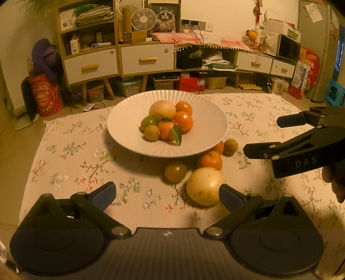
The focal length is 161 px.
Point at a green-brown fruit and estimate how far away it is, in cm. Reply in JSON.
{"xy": [175, 171], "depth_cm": 21.3}
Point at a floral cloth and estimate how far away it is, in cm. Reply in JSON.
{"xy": [71, 155], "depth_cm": 24.9}
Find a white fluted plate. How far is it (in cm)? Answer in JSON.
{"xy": [127, 133], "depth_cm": 26.0}
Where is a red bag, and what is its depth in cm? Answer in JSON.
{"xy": [46, 97], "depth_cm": 91.6}
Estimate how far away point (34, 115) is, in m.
0.958
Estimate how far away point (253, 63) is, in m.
1.161
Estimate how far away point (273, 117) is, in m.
0.367
